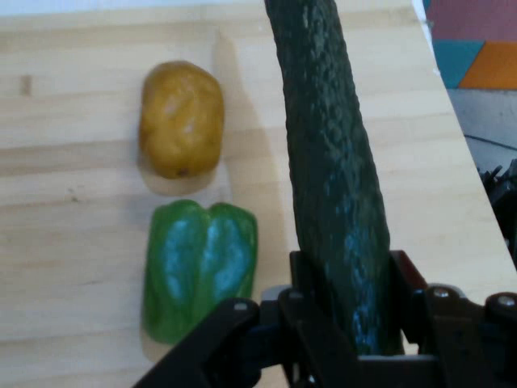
* **straight-line distance the wooden cutting board at (73, 210) to the brownish-yellow potato at (181, 117):** 10.4 cm
* **camera-to-green bell pepper distance:** 25.9 cm
* **estimated 3D distance, the long dark green cucumber at (332, 170) to the green bell pepper at (199, 267):** 11.7 cm
* **camera range to the brownish-yellow potato:** 32.4 cm
* **the brownish-yellow potato span across:** 5.7 cm
